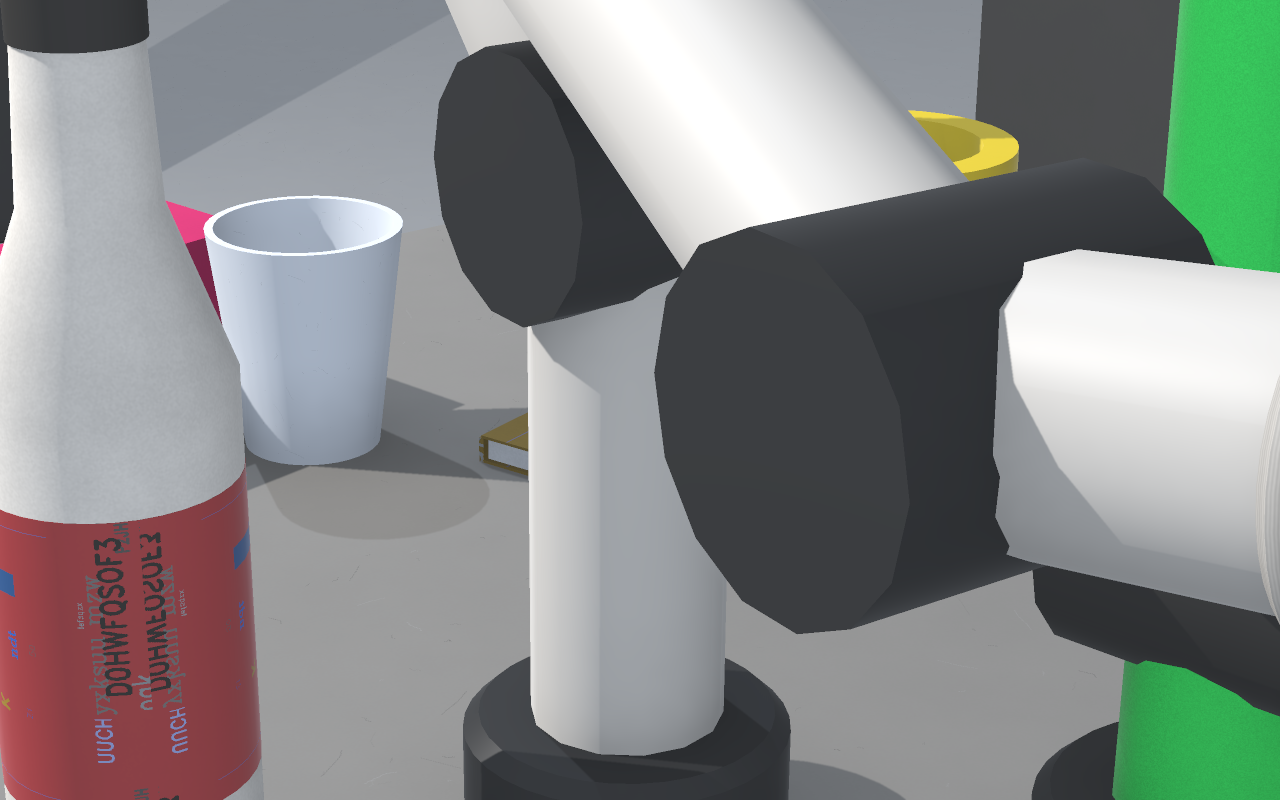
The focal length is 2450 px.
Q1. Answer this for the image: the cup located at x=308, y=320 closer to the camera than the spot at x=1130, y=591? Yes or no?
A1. No

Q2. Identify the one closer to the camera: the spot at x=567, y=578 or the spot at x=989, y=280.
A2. The spot at x=989, y=280 sits closer.

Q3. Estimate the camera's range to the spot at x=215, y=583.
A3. About 54.4 cm from the camera.

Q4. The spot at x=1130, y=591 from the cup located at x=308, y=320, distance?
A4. approx 36.2 cm

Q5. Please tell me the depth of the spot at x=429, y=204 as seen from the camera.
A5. I'd estimate 389.8 cm.

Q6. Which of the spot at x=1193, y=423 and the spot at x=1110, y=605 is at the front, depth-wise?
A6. The spot at x=1193, y=423, it seems.

